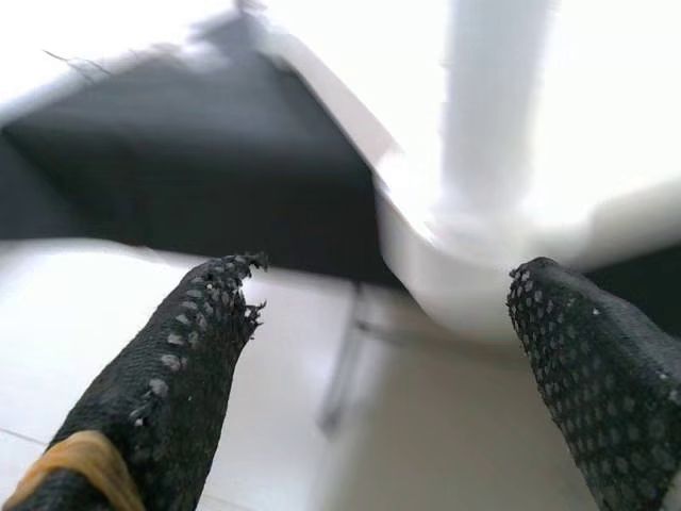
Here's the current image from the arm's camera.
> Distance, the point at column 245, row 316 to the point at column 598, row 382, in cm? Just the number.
6.4
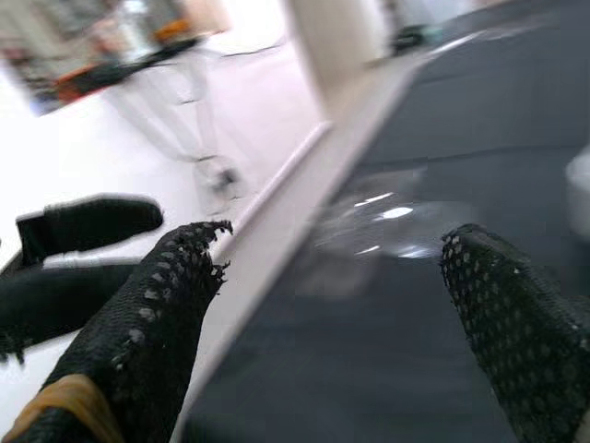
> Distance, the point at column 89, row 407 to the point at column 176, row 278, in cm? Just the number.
2.7
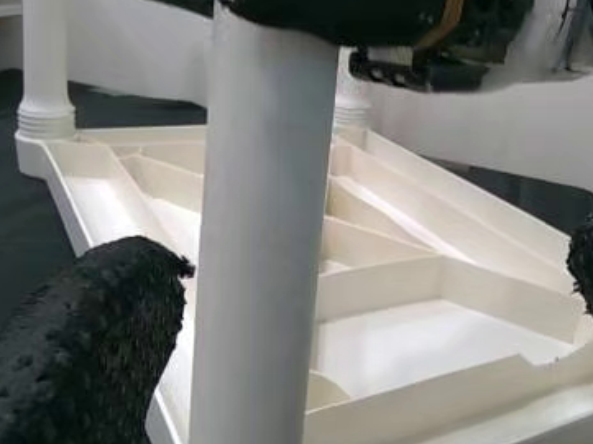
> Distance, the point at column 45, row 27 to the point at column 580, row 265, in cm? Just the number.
52.0
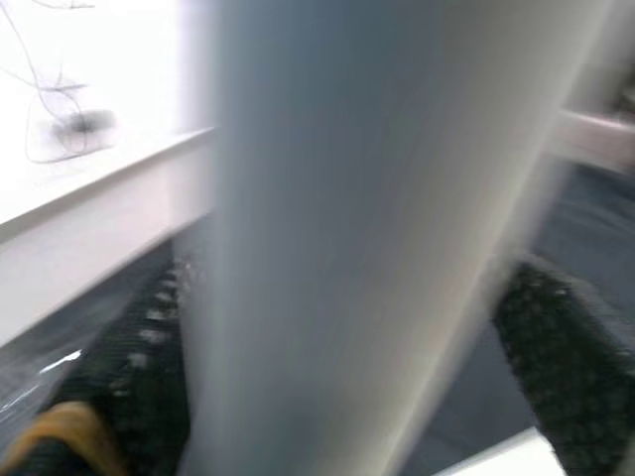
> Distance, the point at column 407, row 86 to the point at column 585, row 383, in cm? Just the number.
5.3
